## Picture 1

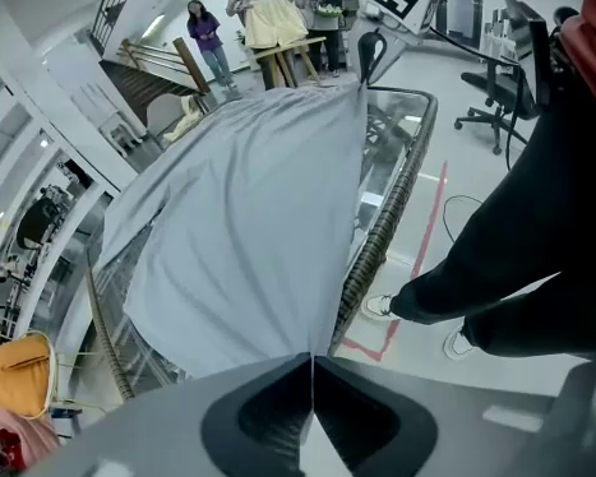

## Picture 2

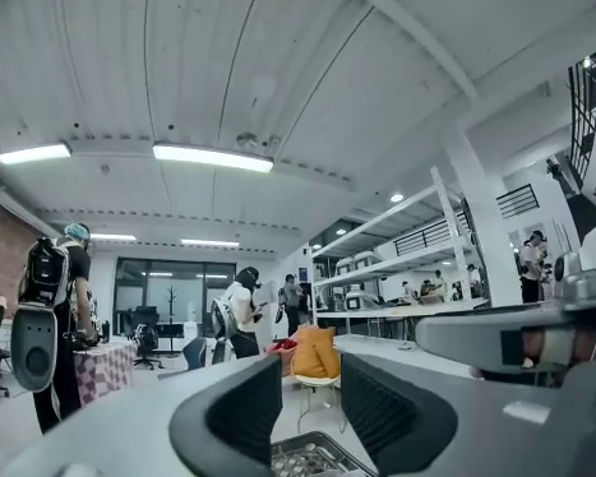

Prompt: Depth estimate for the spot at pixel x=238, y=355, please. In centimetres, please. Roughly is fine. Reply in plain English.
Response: The spot at pixel x=238, y=355 sits about 168 cm away.

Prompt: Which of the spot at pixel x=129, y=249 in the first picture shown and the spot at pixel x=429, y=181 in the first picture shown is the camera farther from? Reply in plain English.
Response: Probably the spot at pixel x=429, y=181 in the first picture shown.

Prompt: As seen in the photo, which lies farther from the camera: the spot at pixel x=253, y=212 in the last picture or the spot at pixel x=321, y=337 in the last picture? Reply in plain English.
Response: Looks like the spot at pixel x=253, y=212 in the last picture.

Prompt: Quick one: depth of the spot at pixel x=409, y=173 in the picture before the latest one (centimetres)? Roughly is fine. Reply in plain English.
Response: I'd say 18 cm.

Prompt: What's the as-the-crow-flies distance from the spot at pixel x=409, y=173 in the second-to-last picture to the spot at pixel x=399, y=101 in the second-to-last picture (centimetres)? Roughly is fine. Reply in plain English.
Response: approx 22 cm

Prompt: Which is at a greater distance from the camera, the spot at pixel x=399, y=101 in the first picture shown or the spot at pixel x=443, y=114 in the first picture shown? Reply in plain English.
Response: The more distant is the spot at pixel x=443, y=114 in the first picture shown.

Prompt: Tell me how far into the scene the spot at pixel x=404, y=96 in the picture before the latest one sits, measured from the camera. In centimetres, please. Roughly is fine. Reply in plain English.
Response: Approximately 29 cm.

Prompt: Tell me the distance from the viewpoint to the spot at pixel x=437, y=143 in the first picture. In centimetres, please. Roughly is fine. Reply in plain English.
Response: 118 cm or so.

